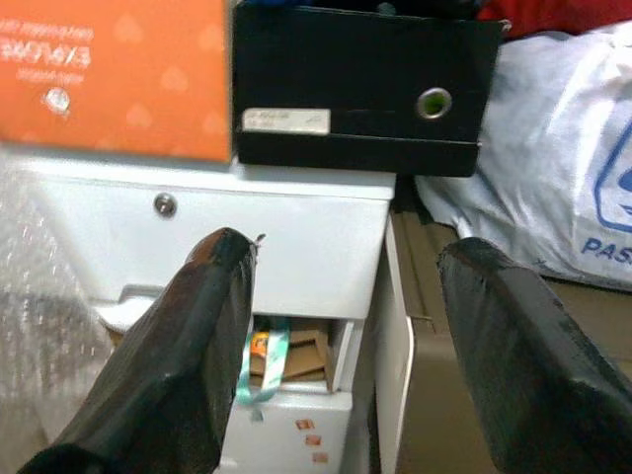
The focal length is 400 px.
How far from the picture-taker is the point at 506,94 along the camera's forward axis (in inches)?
15.01

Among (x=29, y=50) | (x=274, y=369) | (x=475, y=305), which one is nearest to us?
(x=475, y=305)

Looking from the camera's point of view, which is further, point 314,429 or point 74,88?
point 314,429

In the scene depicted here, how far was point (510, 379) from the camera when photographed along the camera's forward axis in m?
0.07

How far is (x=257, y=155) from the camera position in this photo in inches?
13.70

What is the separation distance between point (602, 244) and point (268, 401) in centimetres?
39.5

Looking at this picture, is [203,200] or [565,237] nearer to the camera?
[565,237]

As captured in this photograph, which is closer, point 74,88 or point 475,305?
point 475,305

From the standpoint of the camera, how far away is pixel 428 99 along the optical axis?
31.6cm

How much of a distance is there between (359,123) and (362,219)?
0.10 meters

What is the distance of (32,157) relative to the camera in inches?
14.00

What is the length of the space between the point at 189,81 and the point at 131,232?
0.17 m

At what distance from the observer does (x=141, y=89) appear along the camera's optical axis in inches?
12.84

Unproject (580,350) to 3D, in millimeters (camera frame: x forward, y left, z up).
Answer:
(60, -39, -17)

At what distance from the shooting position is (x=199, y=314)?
6.4 cm

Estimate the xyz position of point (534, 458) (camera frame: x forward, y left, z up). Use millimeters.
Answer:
(63, -34, -35)

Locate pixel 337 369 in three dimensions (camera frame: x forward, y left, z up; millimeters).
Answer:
(498, -25, -167)

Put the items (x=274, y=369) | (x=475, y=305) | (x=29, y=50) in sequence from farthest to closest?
1. (x=274, y=369)
2. (x=29, y=50)
3. (x=475, y=305)

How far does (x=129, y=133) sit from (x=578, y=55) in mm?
392

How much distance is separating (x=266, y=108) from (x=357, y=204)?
0.404 feet

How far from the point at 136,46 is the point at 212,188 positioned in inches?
5.08

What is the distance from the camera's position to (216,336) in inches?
2.59

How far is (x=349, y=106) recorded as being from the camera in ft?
1.06
